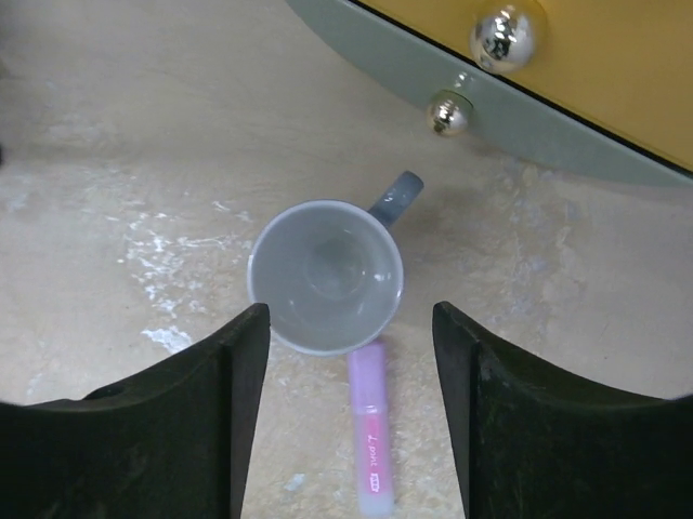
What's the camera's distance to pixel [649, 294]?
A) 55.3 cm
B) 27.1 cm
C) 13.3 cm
B

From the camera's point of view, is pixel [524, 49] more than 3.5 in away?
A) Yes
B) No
A

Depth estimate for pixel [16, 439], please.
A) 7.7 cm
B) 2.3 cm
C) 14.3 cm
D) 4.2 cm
D

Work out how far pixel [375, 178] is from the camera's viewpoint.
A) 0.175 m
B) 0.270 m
B

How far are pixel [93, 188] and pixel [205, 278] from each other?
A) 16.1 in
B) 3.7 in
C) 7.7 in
B

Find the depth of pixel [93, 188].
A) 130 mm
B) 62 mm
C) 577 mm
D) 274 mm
D

